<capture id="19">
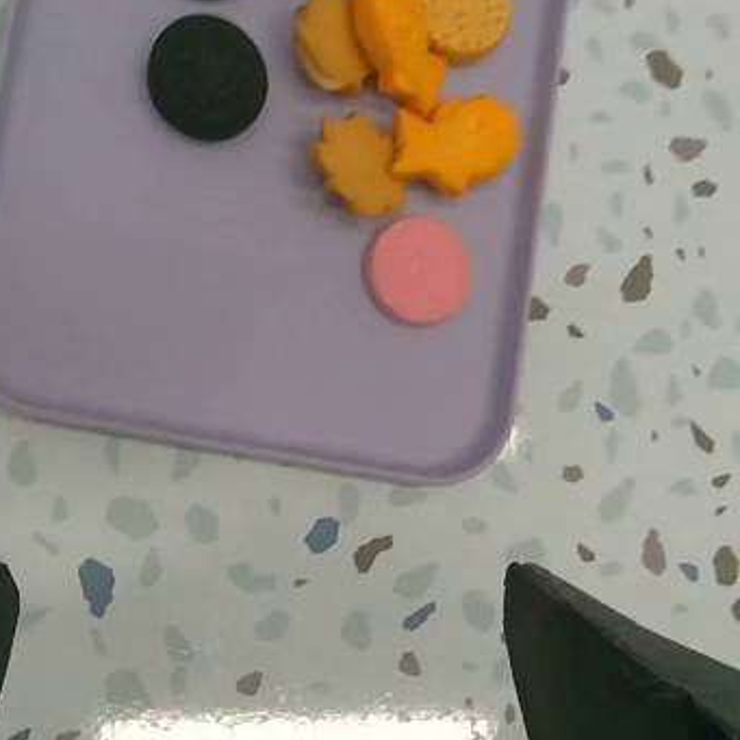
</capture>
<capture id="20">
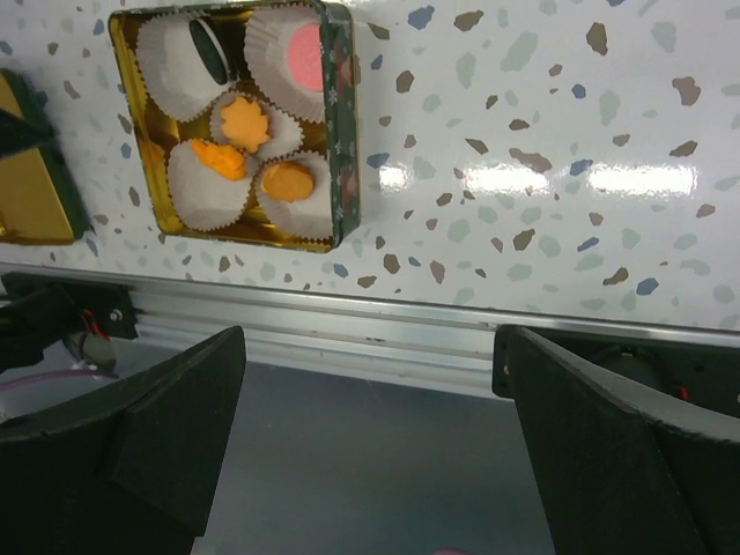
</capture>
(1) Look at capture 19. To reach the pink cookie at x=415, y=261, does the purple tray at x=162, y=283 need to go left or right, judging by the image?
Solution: right
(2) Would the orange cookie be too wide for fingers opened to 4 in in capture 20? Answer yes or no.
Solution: no
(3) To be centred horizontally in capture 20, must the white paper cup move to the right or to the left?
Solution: right
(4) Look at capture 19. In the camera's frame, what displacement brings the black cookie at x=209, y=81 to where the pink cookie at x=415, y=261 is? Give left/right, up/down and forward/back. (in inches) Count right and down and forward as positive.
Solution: +3.2, +2.5, +0.9
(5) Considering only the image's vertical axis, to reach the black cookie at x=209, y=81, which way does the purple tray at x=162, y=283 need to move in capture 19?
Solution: up
